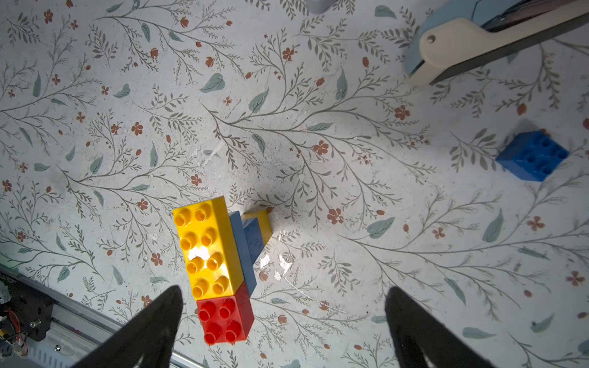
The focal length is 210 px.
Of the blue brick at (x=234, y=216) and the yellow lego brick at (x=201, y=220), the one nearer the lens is the yellow lego brick.
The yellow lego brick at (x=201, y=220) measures four centimetres across.
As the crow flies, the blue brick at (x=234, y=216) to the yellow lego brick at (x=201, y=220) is three centimetres.
